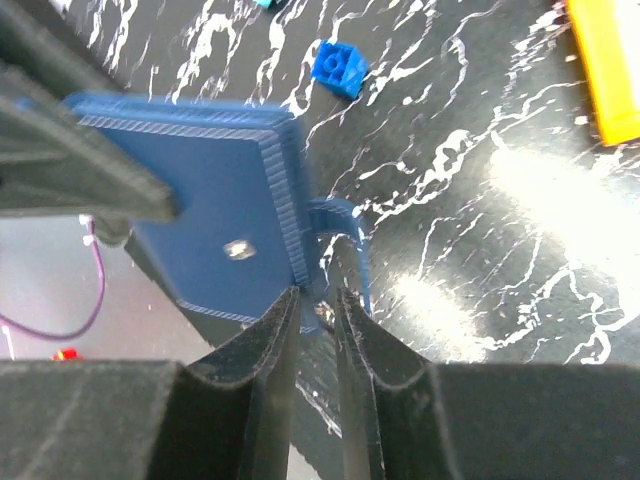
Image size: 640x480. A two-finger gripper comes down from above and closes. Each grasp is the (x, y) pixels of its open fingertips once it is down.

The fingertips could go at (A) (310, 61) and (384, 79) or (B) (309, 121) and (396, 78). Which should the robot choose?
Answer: A

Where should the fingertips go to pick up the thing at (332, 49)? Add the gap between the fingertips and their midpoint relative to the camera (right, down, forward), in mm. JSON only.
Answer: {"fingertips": [[302, 94], [390, 55]], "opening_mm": 89, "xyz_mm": [22, -154, 358]}

